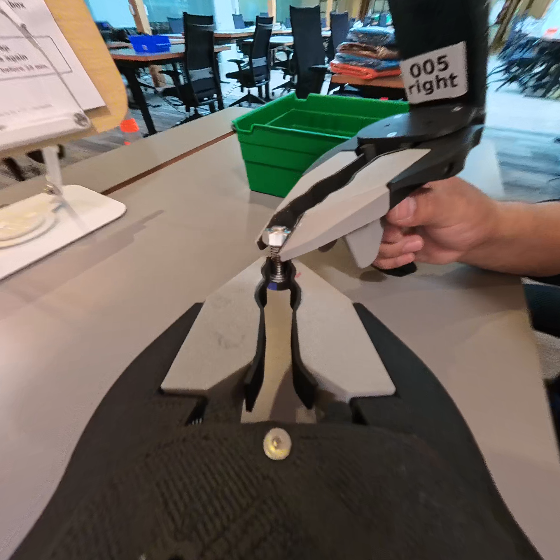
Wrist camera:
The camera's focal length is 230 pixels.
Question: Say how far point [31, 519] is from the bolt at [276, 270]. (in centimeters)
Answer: 20.1 centimeters

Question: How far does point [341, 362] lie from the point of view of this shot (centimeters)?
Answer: 7.2 centimeters

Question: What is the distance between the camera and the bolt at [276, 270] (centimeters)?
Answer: 13.2 centimeters

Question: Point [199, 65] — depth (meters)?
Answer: 2.388 meters

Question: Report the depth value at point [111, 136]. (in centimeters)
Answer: 291.8 centimeters

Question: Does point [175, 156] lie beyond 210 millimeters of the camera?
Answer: yes

